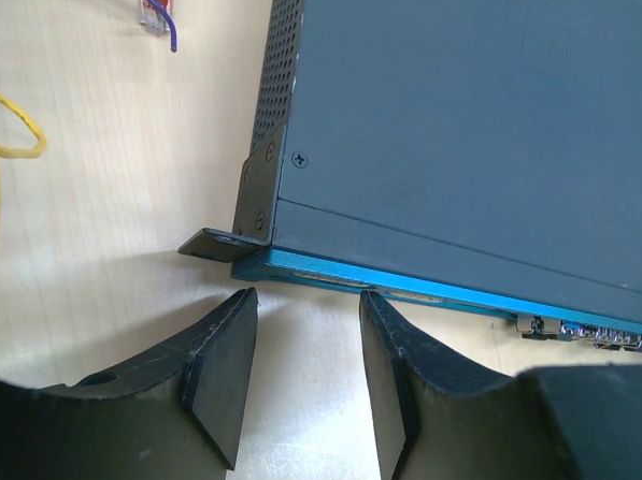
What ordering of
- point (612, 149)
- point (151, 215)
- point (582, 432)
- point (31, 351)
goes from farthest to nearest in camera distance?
point (612, 149)
point (151, 215)
point (31, 351)
point (582, 432)

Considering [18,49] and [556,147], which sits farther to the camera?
[556,147]

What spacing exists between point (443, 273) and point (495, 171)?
54mm

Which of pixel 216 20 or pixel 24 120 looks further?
pixel 216 20

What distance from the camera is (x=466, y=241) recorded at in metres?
0.162

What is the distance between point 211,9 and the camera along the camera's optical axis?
0.177 meters

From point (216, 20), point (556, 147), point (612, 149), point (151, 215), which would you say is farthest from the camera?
point (612, 149)

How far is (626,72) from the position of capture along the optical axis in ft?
0.797

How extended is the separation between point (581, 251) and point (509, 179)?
5.4 centimetres

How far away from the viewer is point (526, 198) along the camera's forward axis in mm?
183

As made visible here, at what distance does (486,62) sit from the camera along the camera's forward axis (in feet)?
0.607

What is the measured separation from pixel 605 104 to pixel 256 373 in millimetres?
229

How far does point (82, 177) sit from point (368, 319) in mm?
107

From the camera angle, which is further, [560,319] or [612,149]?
[612,149]

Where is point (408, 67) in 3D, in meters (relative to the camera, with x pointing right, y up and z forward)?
(0.034, 0.067, 0.163)

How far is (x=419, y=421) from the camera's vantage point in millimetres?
63

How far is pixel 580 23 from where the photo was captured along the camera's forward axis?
0.228m

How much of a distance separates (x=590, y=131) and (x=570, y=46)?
0.046 meters

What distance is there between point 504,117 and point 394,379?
147 mm

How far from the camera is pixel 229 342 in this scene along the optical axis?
11.1 centimetres

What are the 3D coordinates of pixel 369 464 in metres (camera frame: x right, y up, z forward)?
(0.020, -0.095, 0.174)

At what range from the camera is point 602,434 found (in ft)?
0.098

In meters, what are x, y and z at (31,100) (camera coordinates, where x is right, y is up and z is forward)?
(-0.097, 0.047, 0.141)
